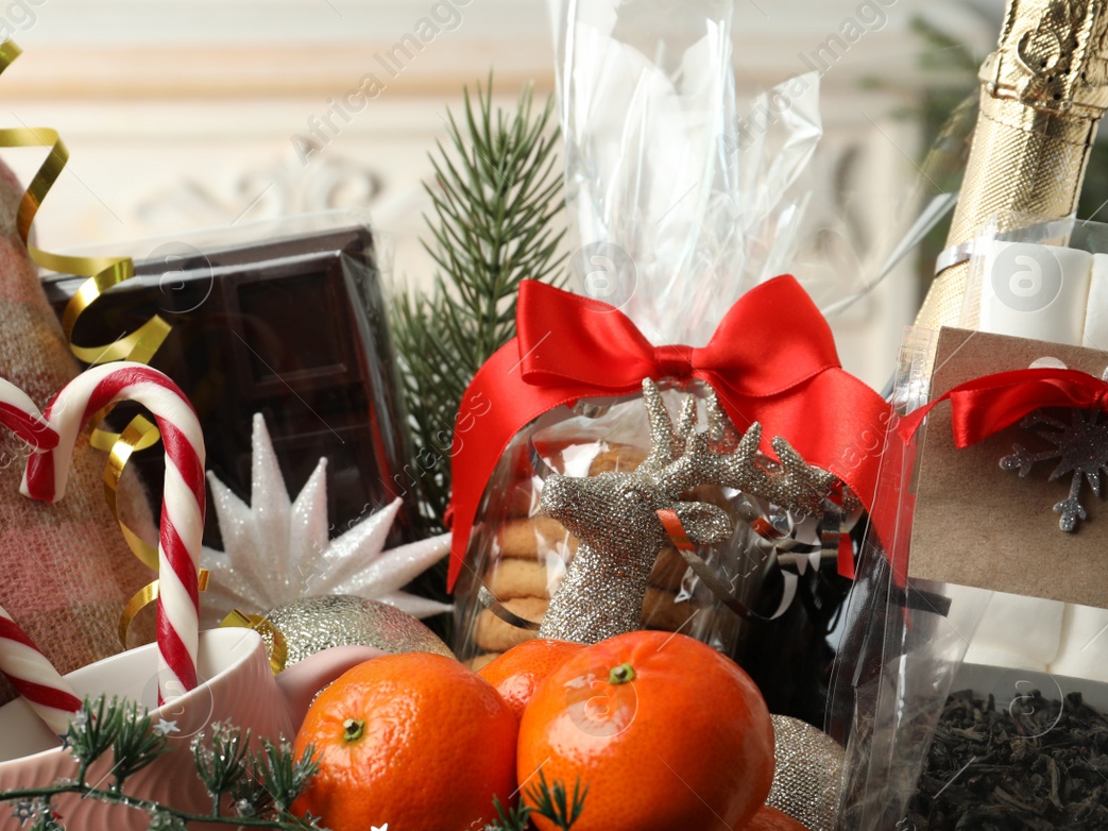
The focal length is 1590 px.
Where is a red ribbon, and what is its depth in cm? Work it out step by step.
Pixel: (619, 357)
Endpoints: (466, 391), (879, 394)
Apparent size = sqrt((879 - 466)**2 + (394 - 391)**2) = 413 px
True size ~ 12.0 cm
Distance = focal length * true size / apparent size = 1590 * 12.0 / 413 = 46.2 cm
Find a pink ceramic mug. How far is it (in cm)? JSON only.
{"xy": [163, 779], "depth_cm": 37.2}
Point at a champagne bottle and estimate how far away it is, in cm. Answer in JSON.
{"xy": [1035, 111], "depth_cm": 46.1}
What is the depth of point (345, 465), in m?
0.55
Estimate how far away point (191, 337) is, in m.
0.54
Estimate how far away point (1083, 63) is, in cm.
45.5
